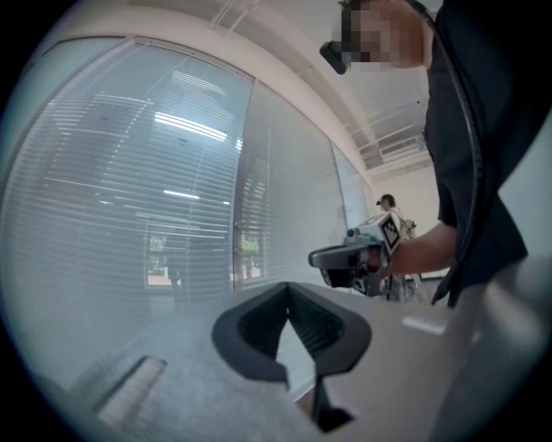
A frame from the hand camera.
[request] Given 600 cm, is the surface at (x=379, y=184) nearer the camera than that?
[reply] yes
[request] How far off is the surface at (x=345, y=242) from whoever took this picture?
[reply] Depth: 26.4 cm.
[request] Which is the more distant of the surface at (x=393, y=178) and the surface at (x=219, y=207)?
[reply] That's the surface at (x=393, y=178).
[request] the depth at the surface at (x=260, y=275)?
[reply] I'd say 51.1 cm.
